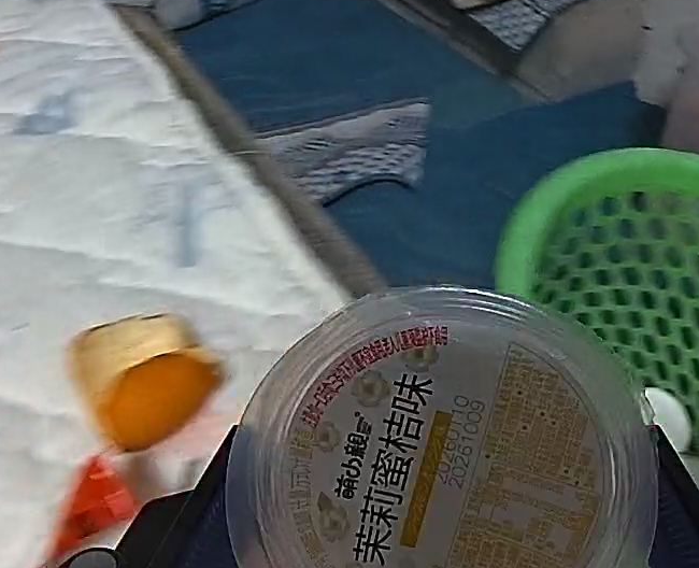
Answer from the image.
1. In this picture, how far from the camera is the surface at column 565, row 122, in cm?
It's 87.3 cm away.
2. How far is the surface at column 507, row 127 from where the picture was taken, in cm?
The camera is 85.1 cm from the surface at column 507, row 127.
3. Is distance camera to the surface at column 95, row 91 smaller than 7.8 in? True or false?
False
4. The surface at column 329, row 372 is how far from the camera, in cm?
It's roughly 11.1 cm from the lens.
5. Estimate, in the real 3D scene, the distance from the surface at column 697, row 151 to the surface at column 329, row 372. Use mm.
Looks like 642 mm.
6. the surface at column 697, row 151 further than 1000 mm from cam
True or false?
False
